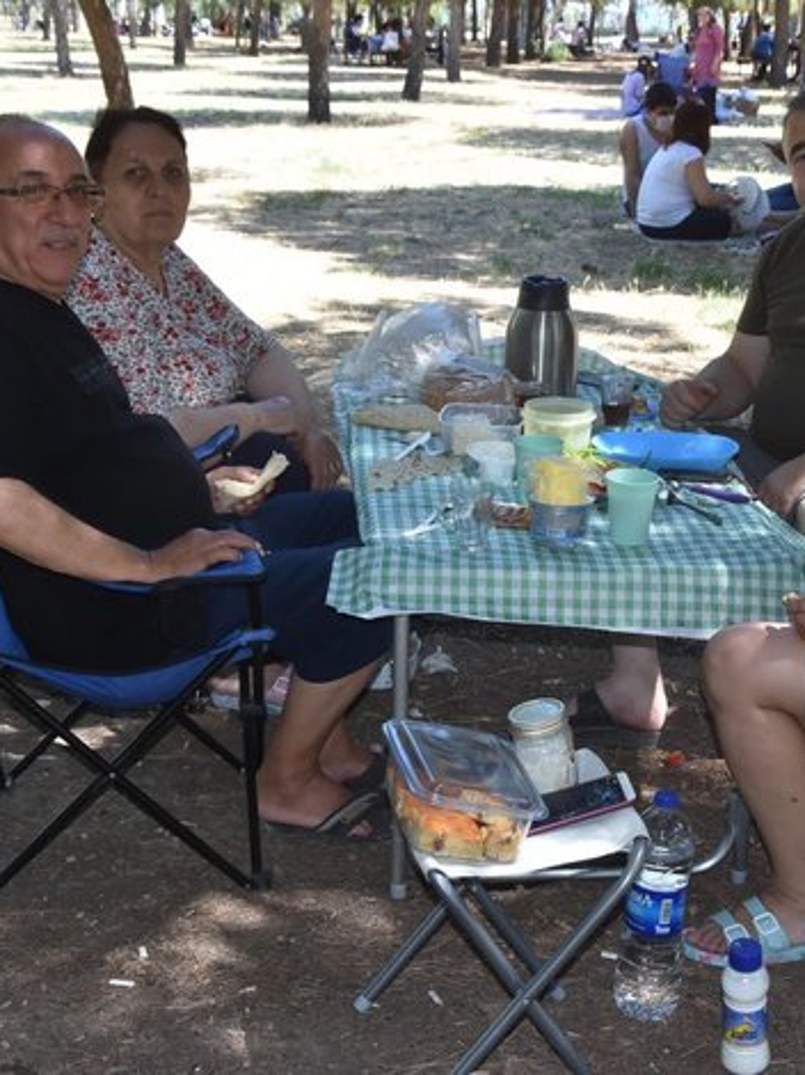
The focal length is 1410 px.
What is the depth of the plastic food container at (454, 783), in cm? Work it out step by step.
Opposite edges: (389, 795), (541, 795)
Physical size across the view ≈ 25.9 cm
Size in the image = 541 - 389 = 152 px
Distance = focal length × physical size / size in the image = 1410 × 25.9 / 152 = 240.3 cm
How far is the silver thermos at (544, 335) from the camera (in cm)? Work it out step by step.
Opposite edges: (540, 274), (540, 397)
Physical size across the view ≈ 32.2 cm
Size in the image = 397 - 274 = 123 px
Distance = focal length × physical size / size in the image = 1410 × 32.2 / 123 = 369.1 cm
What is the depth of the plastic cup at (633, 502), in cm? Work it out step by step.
Opposite edges: (632, 467), (632, 546)
Physical size across the view ≈ 15.1 cm
Size in the image = 546 - 467 = 79 px
Distance = focal length × physical size / size in the image = 1410 × 15.1 / 79 = 269.5 cm
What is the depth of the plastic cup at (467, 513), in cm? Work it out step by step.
Opposite edges: (463, 471), (462, 553)
Physical size across the view ≈ 16.2 cm
Size in the image = √((463 - 462)² + (553 - 471)²) = 82 px
Distance = focal length × physical size / size in the image = 1410 × 16.2 / 82 = 278.6 cm
